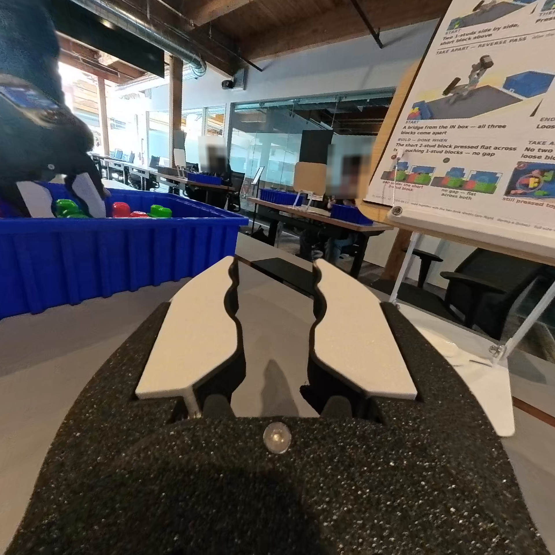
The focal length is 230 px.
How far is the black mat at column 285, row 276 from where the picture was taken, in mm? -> 478 mm
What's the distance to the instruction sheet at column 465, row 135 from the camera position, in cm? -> 27.3 cm
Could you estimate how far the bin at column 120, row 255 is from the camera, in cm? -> 29.1 cm
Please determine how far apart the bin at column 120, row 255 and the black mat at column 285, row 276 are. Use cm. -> 28.4 cm
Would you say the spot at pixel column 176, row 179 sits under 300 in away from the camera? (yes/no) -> yes
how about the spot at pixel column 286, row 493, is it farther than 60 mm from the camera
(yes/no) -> no
